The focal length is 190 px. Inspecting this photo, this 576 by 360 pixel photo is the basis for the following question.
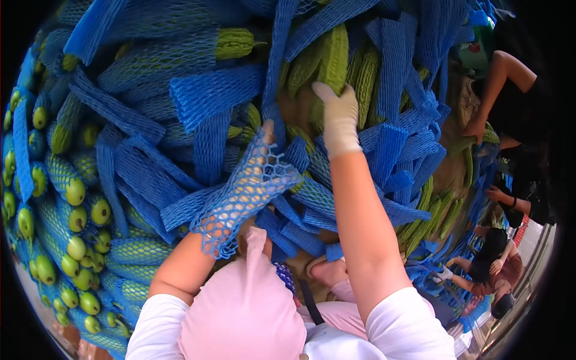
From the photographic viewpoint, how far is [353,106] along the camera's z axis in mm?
267

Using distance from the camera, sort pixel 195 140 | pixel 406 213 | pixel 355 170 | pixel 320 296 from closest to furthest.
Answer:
pixel 355 170, pixel 195 140, pixel 406 213, pixel 320 296

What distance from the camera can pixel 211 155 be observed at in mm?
309

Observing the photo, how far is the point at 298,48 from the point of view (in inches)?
10.00

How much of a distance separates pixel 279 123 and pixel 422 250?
0.899 meters

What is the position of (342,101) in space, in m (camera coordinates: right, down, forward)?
(0.093, -0.109, 0.252)

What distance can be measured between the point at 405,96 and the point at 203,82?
1.551ft

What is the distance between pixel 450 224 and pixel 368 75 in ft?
2.958

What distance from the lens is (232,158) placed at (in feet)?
1.140

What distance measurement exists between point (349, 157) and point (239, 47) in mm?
216

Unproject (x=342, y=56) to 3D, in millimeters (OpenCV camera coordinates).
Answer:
(102, -193, 247)

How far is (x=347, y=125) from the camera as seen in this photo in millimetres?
250

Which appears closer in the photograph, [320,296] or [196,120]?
[196,120]

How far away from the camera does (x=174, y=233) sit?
0.325 metres

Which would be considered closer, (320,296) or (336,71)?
(336,71)

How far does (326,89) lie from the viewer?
0.264 metres

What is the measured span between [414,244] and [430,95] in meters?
0.507

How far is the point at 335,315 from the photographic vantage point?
33.3 centimetres

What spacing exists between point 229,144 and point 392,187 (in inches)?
16.36

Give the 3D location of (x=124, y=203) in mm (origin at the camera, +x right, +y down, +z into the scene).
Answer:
(-325, 62, 279)

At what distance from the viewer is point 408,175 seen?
0.367 meters

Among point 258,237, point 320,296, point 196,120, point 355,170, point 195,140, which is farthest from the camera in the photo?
point 320,296

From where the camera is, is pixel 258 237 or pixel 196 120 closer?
pixel 196 120
